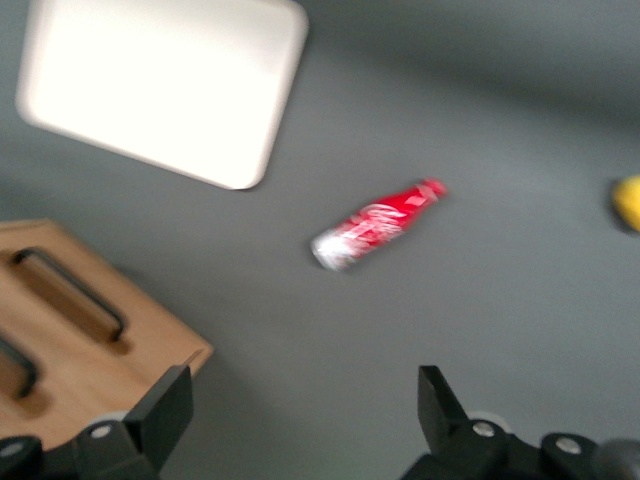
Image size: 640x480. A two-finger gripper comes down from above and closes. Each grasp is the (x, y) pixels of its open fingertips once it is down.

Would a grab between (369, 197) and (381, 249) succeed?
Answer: Yes

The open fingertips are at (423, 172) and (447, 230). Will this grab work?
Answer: No

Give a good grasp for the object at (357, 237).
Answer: [[352, 208], [387, 245]]

